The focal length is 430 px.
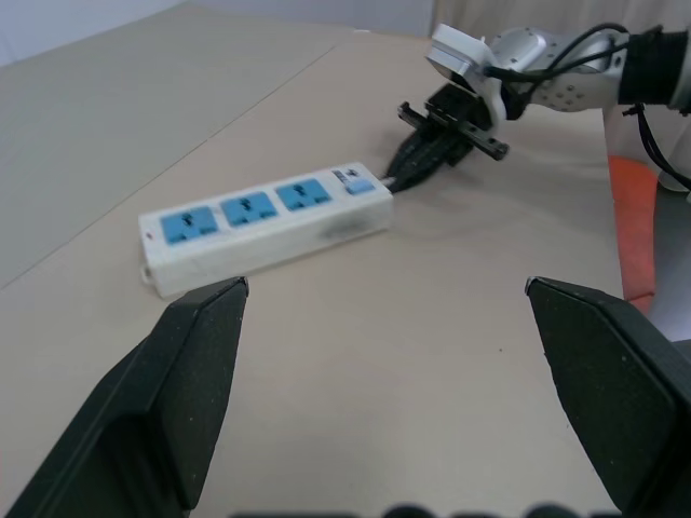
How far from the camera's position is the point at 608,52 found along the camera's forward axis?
325mm

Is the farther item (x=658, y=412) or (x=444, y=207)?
(x=444, y=207)

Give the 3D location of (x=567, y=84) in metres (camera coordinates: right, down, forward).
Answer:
(0.184, -0.146, 0.350)

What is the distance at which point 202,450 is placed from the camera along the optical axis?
73mm

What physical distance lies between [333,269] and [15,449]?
0.20m

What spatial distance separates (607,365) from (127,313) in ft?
0.86

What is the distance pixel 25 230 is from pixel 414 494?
329 mm

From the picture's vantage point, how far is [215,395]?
0.08 meters

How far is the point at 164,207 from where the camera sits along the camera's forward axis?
13.51 inches

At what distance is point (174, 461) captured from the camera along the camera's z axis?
64mm

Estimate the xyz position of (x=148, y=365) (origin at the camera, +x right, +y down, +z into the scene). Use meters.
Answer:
(-0.030, 0.016, 0.064)

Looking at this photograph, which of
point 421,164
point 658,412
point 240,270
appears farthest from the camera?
point 421,164

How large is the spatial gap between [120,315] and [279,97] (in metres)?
0.34

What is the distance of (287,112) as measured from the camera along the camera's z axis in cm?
47.9

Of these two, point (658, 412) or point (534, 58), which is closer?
point (658, 412)

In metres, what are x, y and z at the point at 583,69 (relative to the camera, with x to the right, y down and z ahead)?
(0.192, -0.154, 0.339)

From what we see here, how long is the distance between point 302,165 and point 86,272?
0.20m

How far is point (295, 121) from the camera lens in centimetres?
46.3

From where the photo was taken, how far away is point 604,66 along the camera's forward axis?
336 mm

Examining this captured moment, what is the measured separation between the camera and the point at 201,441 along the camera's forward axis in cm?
7.3

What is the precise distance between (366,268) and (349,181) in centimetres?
7.3

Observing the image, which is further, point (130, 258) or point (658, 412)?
point (130, 258)

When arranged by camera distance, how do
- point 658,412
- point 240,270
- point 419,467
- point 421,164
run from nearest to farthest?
1. point 658,412
2. point 419,467
3. point 240,270
4. point 421,164
